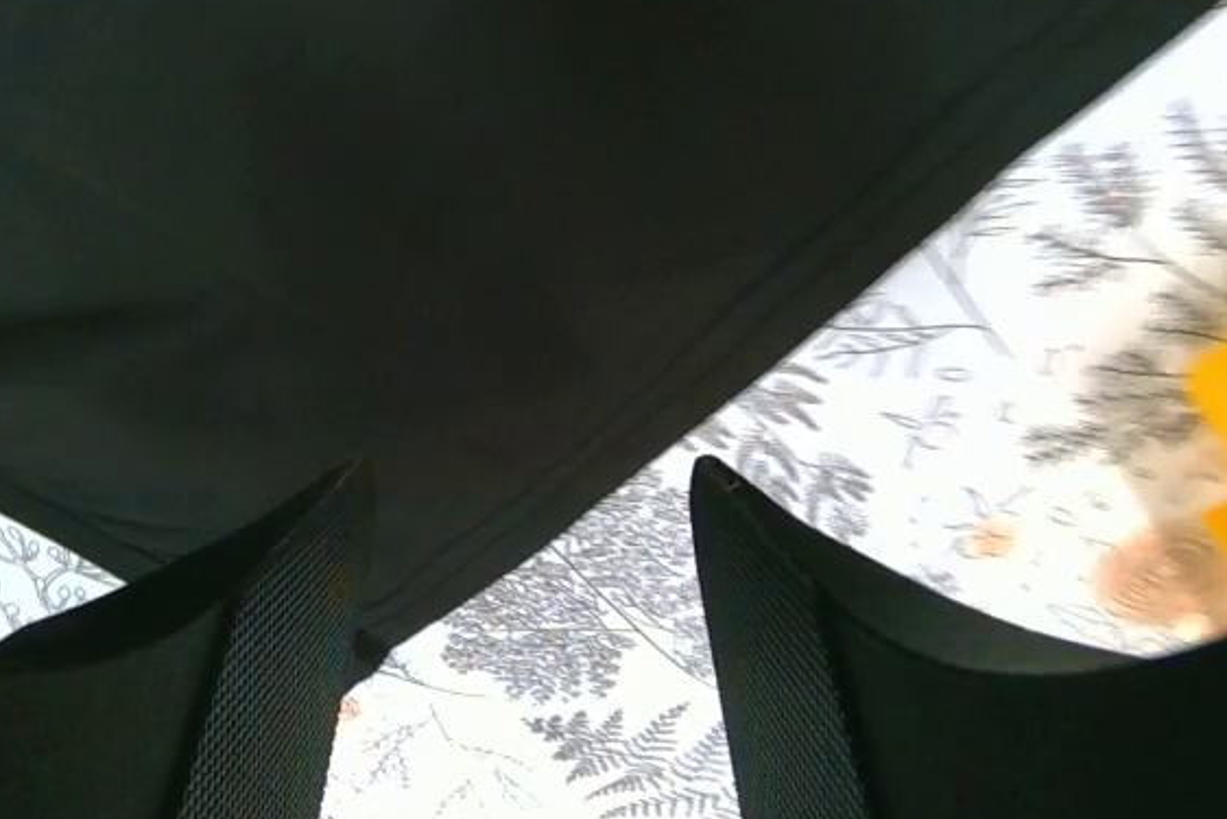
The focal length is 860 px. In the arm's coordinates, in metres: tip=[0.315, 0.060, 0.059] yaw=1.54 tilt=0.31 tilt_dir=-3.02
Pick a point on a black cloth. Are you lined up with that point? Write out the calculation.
Black cloth: at (271, 156)
Where the gripper would land: (544, 323)
Gap right in the image ≈ -0.056 m
Gap up in the image ≈ 0.038 m
Image right, in the arm's axes = (cos(yaw), sin(yaw)) = (cos(1.54), sin(1.54)) = (0.031, 1.000)
Image up, in the arm's axes = (-sin(yaw), cos(yaw)) = (-1.000, 0.031)
Move = gap right × image right + gap up × image up = -0.056 × (0.031, 1.000) + 0.038 × (-1.000, 0.031) = (-0.040, -0.055) m
Goal = tip + move = (0.315, 0.060) + (-0.040, -0.055) = (0.275, 0.005) m
Length of the move = √((-0.040)² + (-0.055)²) = 0.068 m
Lined up (within 0.02 m)? 0.068 ≥ 0.02, so no
